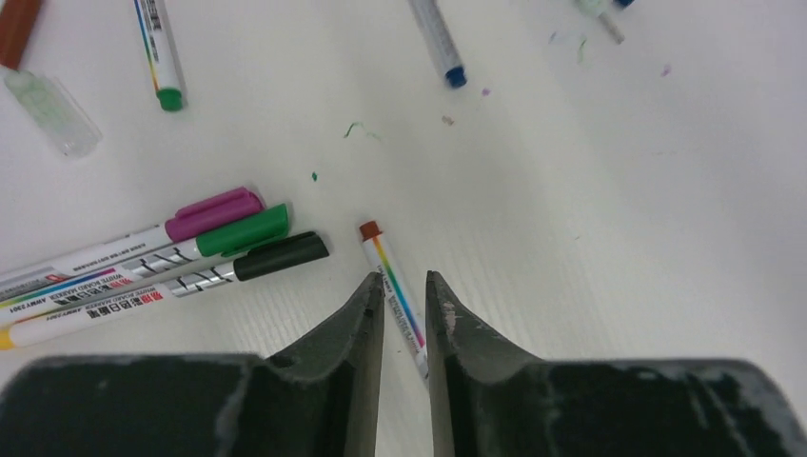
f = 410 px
Gripper pointing at the freed green cap at (262, 228) with under 30 millimetres of offset from its axis?
Nope
Distance, please: fingertips to the magenta cap at (236, 204). Reply in plain English.
Measured at the fingertips, my distance to the magenta cap at (236, 204) is 89 millimetres.
How far in the gripper's pointing direction does the freed green cap at (262, 228) lie beyond the fingertips? Reply in plain English.
In the gripper's forward direction, the gap from the tips to the freed green cap at (262, 228) measures 38 millimetres.
